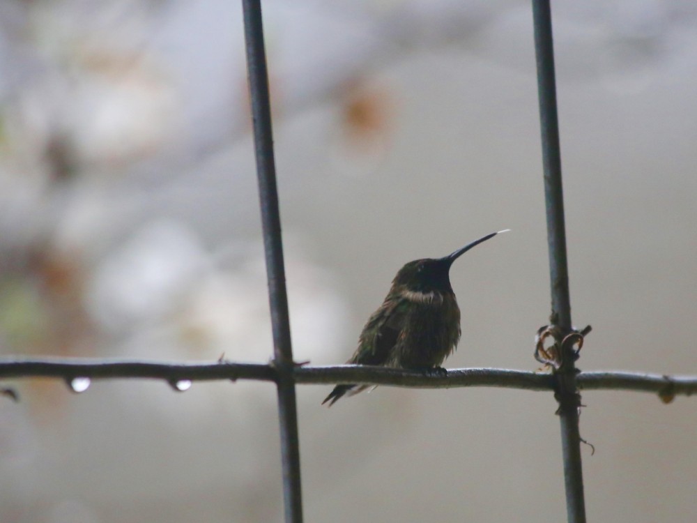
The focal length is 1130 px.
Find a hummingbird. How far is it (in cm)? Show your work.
Location: (411, 321)
Edges: (330, 406), (506, 229)
Size in the image = √((506 − 330)² + (406 − 229)²) = 250 px
Actual size ≈ 8.5 cm
Distance from the camera = focal length × actual size / size in the image = 1130 × 8.5 / 250 = 38.4 cm
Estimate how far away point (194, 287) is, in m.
0.46
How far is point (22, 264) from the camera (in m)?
0.40
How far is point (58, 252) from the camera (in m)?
0.42
